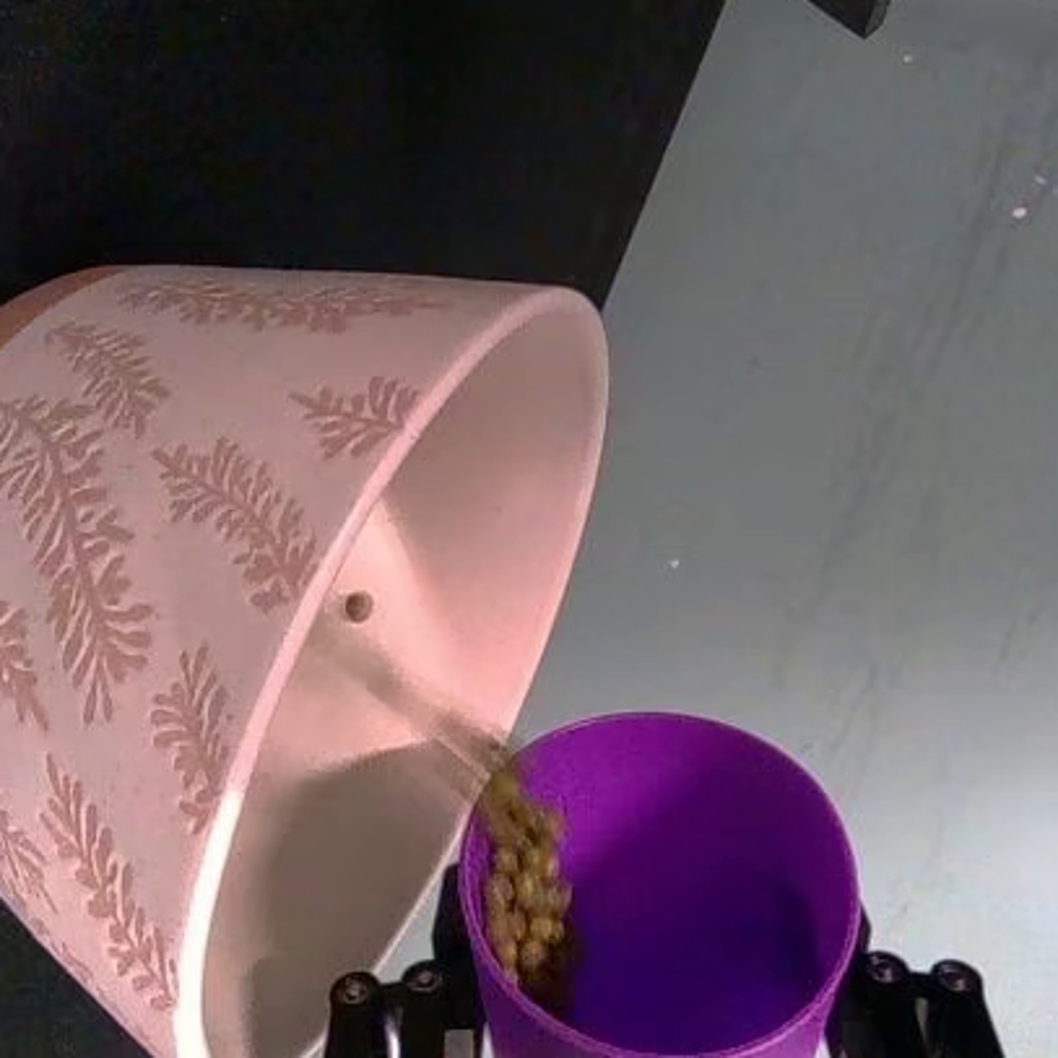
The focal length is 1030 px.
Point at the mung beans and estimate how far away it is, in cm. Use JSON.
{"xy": [518, 869], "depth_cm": 15.6}
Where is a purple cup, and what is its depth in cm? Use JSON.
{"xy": [692, 926], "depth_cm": 16.7}
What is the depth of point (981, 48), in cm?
73.6
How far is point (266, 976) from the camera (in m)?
0.173
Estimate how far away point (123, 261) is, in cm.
17.4
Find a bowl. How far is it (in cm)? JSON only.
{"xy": [84, 552], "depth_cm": 11.9}
